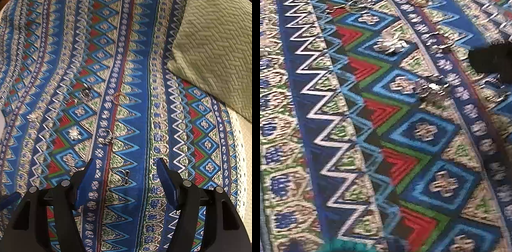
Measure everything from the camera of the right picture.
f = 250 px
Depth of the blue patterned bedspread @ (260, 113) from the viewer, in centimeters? Around 13.7 cm.
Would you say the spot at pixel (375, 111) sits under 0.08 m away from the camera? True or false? False.
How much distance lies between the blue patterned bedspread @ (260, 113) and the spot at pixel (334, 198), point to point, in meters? Around 0.068 m.
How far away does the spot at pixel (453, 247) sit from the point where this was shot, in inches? Around 4.6 in.
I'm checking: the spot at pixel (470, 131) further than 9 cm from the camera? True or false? True.
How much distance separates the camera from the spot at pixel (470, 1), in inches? Around 10.0 in.
